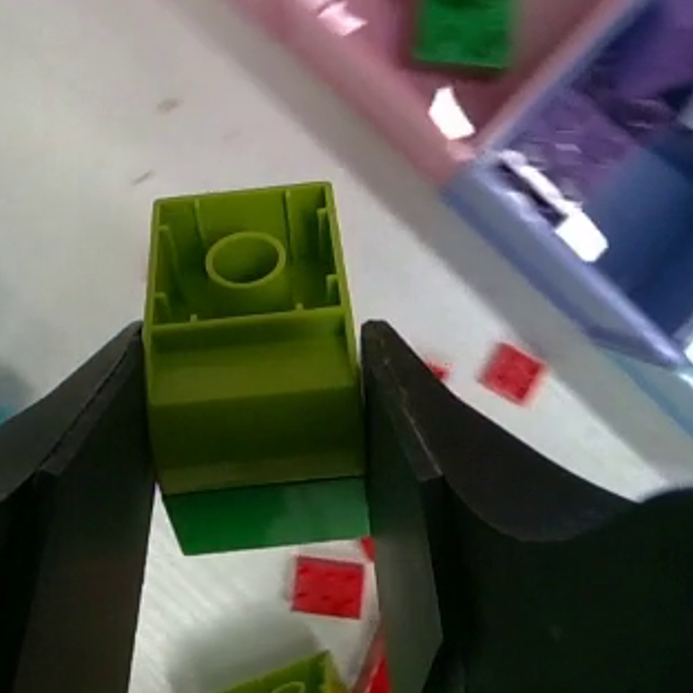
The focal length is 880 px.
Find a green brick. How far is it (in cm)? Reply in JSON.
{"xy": [249, 326], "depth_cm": 13.2}
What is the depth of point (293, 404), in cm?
12.8
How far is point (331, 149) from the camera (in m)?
0.306
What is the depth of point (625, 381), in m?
0.298
